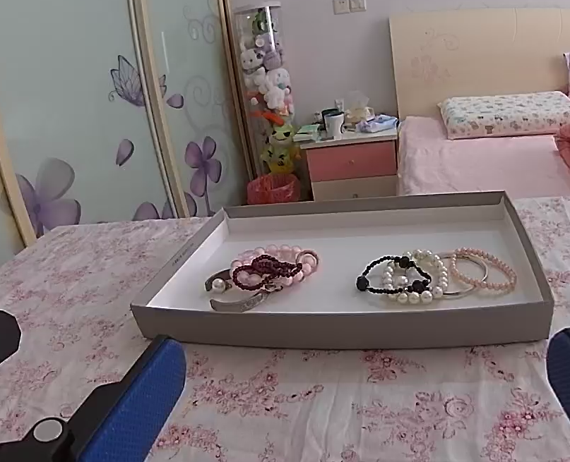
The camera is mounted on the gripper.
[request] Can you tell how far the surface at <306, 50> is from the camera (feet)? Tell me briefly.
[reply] Depth: 7.3 ft.
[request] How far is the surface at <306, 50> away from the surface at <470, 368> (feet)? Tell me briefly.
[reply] About 7.4 ft apart.
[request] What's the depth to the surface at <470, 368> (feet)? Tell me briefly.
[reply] About 0.8 ft from the camera.
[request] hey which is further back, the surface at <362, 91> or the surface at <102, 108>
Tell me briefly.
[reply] The surface at <362, 91>, I'd say.
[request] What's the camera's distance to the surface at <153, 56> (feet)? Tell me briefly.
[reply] Somewhere near 5.1 ft.
